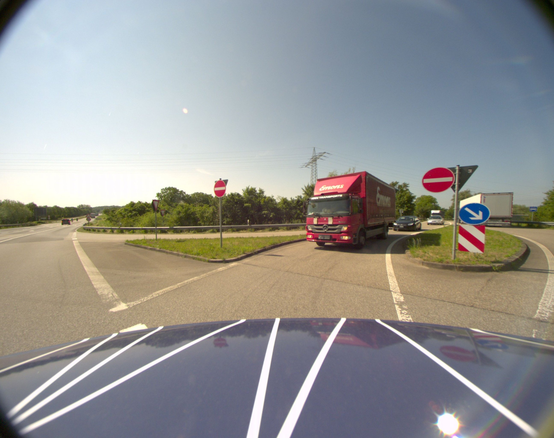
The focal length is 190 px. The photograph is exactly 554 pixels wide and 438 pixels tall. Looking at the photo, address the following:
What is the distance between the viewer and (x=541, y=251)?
808 centimetres

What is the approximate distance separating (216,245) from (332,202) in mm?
6376

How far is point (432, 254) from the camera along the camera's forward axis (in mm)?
7290

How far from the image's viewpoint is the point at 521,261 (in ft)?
20.2

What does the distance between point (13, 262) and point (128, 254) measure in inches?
156

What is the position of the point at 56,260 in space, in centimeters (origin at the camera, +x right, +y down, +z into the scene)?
(-929, 164, 816)

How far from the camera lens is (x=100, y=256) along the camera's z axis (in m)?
8.84

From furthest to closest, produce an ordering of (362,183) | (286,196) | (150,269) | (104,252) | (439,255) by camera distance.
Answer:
(286,196), (104,252), (362,183), (439,255), (150,269)

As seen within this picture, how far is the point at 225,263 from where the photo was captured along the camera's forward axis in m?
6.72

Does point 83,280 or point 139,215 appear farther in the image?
point 139,215

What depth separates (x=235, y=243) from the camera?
36.1 ft

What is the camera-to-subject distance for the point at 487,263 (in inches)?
223

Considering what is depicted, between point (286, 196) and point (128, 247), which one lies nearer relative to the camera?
point (128, 247)

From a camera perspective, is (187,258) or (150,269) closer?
(150,269)

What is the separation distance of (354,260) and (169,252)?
25.4 feet

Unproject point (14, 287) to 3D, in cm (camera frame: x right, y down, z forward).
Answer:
(-662, 167, 488)

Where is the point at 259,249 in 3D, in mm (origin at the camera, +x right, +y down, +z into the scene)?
(-838, 1295, 8857)

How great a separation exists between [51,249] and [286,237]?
1409 cm

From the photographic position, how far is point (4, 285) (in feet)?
16.8

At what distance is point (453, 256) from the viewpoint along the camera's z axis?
689 cm

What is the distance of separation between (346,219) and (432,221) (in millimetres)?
28617

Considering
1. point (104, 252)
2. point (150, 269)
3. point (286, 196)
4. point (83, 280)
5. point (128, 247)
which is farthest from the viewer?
point (286, 196)

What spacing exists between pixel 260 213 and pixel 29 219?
76107mm
